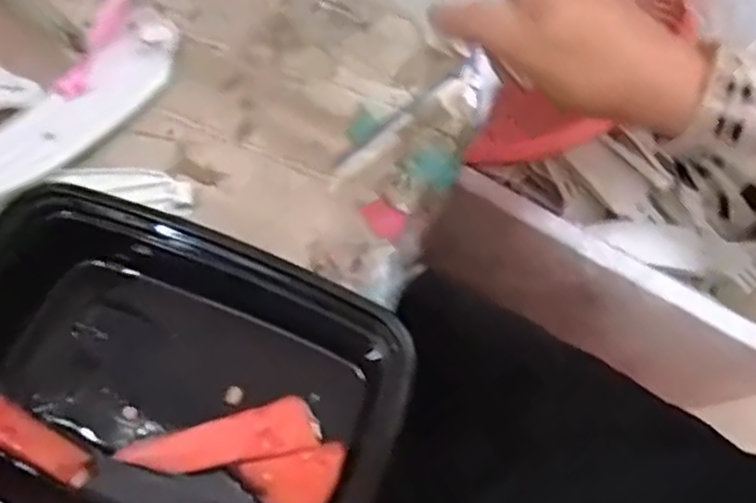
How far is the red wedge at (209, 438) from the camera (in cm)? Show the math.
Edges: (117, 459), (314, 416)
True size: about 9.6 cm
Size in pixels = sqrt((314 - 117)^2 + (459 - 416)^2) = 202 px
Focal length: about 680 px
Distance from the camera = focal length * true size / size in pixels = 680 * 9.6 / 202 = 32.3 cm
